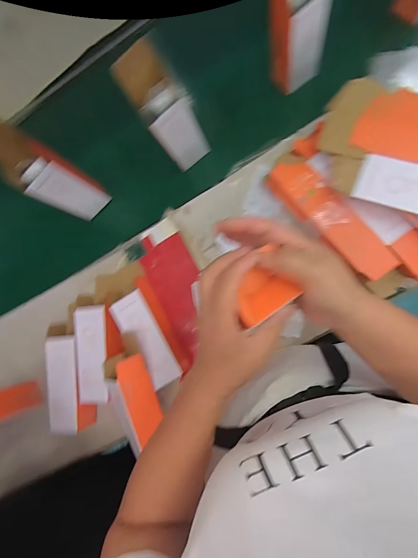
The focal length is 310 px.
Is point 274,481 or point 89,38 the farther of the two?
point 89,38

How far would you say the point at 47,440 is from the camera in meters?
0.652

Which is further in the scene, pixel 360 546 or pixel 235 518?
pixel 235 518

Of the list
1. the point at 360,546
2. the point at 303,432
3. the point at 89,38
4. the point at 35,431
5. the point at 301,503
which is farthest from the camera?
the point at 89,38

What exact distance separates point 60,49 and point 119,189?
0.420 m

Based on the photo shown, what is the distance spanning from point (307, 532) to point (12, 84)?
1.034m

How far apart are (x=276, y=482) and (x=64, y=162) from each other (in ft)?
1.822

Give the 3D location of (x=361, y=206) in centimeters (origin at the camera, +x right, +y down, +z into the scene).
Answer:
(22.1, -10.5, 44.1)

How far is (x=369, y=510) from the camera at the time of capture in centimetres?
17.6

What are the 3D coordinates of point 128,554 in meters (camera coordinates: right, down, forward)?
(-0.069, 0.236, 0.263)

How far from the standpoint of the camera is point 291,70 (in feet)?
1.738

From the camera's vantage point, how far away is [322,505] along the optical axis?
0.186 m

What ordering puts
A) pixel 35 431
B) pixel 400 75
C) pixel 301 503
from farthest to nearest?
pixel 35 431 → pixel 400 75 → pixel 301 503

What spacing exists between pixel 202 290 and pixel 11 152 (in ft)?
1.394

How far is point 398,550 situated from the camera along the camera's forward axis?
0.516 ft

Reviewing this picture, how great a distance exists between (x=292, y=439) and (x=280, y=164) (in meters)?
0.403

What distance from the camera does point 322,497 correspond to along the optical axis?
18.9 cm

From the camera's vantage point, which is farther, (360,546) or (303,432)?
(303,432)

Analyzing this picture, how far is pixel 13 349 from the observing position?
2.246 ft

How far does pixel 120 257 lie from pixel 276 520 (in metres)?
0.544

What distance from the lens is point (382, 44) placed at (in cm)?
58.3

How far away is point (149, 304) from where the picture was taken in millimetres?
555

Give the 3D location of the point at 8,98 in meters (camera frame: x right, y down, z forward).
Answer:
(-0.508, -0.457, 0.775)
